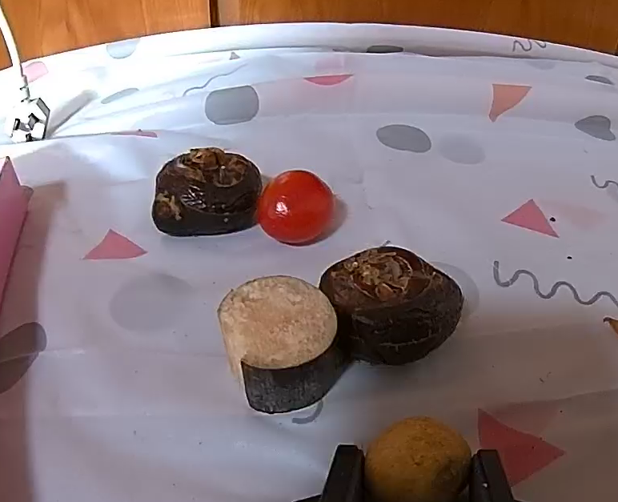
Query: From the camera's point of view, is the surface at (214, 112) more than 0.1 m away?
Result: yes
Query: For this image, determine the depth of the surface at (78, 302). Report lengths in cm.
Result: 16.5 cm
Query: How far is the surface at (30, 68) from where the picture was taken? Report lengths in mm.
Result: 354 mm
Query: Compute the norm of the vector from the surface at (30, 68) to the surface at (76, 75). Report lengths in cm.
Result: 4.8 cm
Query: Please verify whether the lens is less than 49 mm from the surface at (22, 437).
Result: no
